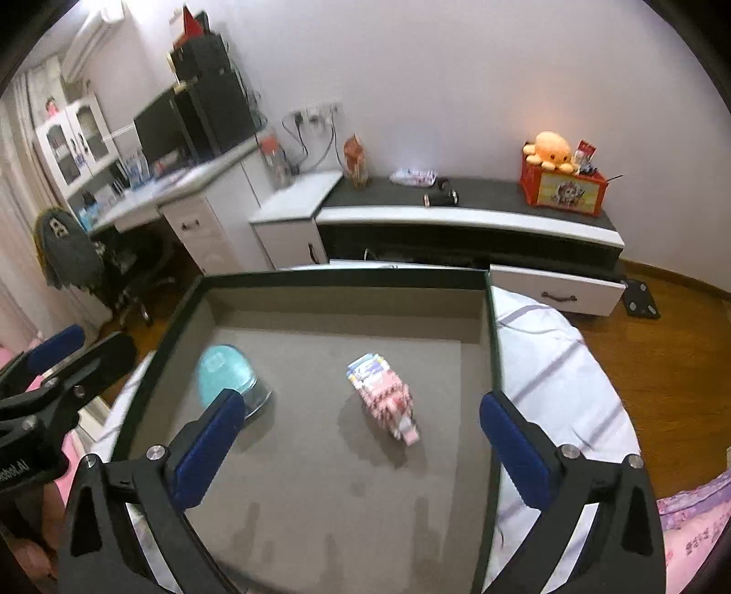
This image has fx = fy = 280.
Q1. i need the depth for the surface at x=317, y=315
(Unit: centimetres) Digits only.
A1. 26.8

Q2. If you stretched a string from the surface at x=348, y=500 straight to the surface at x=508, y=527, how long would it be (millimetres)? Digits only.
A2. 111

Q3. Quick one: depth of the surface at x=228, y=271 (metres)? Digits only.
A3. 1.135

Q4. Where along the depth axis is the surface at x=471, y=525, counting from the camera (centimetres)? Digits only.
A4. 13.1

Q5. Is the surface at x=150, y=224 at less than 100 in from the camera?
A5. yep

